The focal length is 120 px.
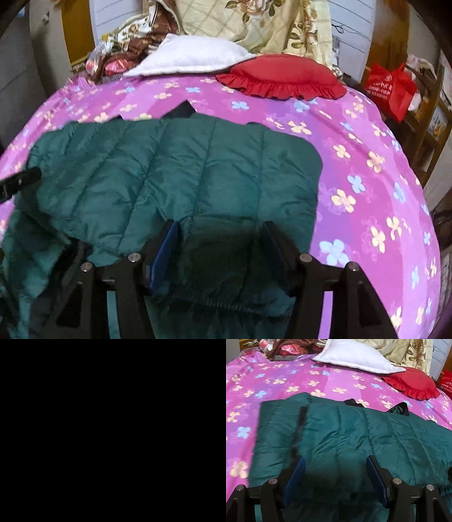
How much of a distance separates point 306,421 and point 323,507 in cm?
11.1

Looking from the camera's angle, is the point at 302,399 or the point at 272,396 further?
the point at 272,396

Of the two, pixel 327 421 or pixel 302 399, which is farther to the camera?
pixel 302 399

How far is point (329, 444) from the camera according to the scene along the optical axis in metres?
0.142

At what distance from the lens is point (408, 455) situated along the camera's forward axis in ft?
0.477

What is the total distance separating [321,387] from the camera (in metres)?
0.360

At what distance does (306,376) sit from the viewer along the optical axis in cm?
39.7

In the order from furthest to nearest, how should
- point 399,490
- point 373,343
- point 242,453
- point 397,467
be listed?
point 373,343 → point 242,453 → point 397,467 → point 399,490

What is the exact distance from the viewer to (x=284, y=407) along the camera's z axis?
0.193m

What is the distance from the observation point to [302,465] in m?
0.106

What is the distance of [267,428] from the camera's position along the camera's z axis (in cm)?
16.2

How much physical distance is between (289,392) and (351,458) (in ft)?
0.920

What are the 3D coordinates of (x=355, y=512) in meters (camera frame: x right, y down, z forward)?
(0.023, 0.108, 0.131)

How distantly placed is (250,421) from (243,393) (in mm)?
160

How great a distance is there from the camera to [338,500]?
0.133m

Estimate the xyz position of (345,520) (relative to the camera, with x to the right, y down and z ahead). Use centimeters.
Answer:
(1.0, 11.4, 12.2)

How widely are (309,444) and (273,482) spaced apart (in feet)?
0.228

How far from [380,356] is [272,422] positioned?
0.621 m

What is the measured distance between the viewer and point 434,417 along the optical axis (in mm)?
384

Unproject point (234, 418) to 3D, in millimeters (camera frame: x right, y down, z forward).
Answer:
(-270, -27, 224)

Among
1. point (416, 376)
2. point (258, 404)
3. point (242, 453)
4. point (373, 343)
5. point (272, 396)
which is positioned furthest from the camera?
point (373, 343)

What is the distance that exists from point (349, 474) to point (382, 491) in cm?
5.8

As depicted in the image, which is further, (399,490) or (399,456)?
(399,456)
